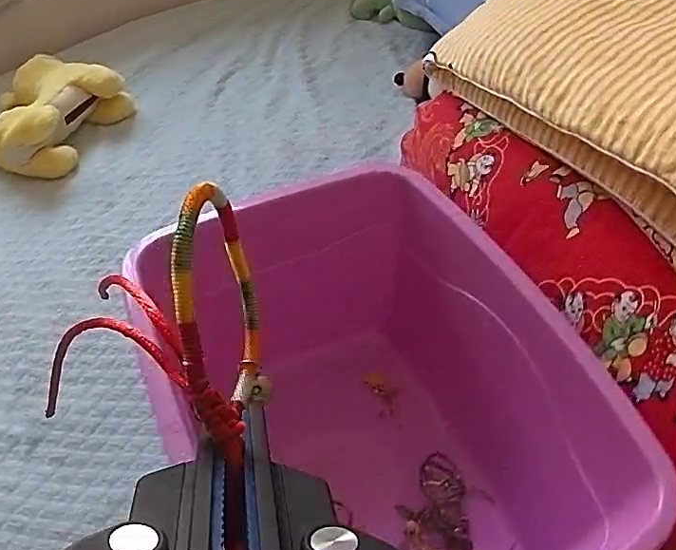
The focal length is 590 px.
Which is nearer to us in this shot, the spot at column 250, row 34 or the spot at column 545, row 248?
The spot at column 545, row 248
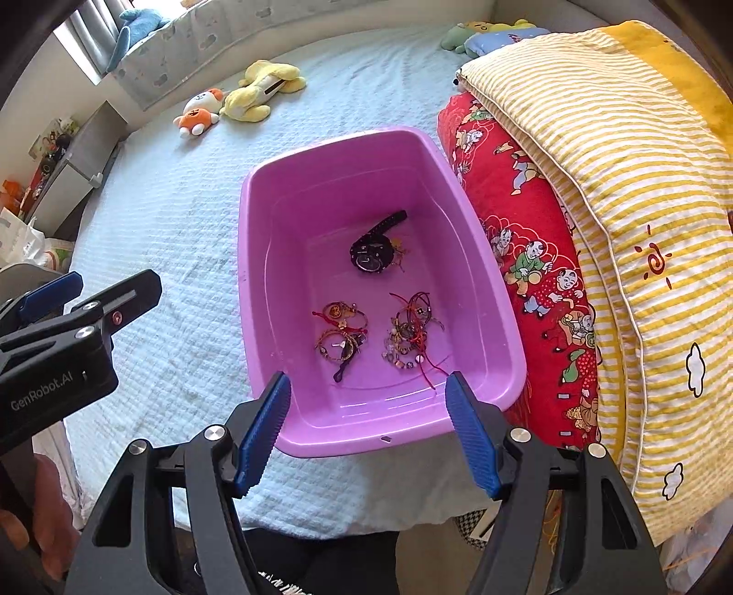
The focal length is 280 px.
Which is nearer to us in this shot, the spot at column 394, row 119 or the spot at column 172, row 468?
The spot at column 172, row 468
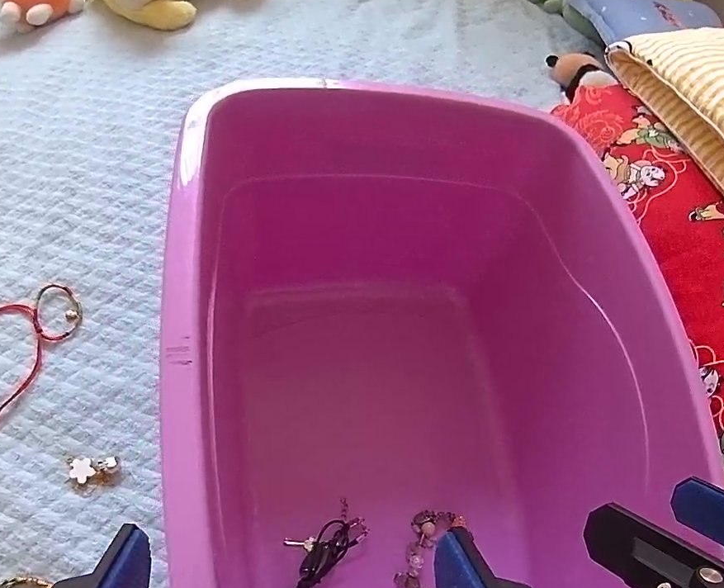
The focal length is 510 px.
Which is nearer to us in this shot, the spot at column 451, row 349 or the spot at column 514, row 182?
The spot at column 514, row 182
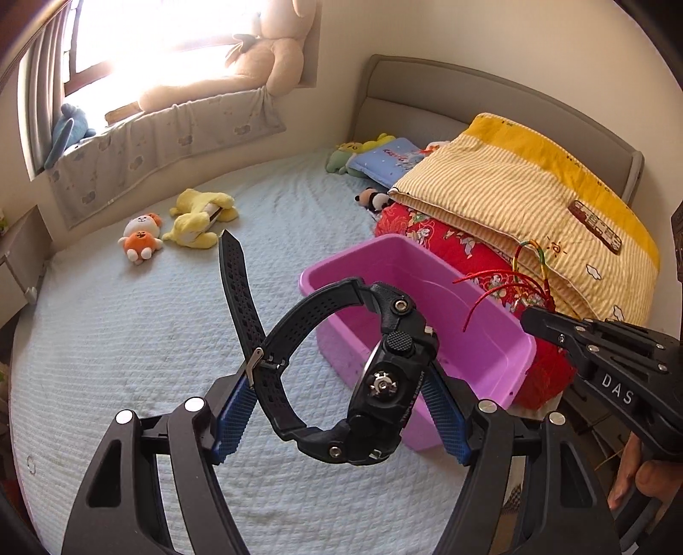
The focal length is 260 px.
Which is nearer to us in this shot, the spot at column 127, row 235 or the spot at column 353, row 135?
The spot at column 127, row 235
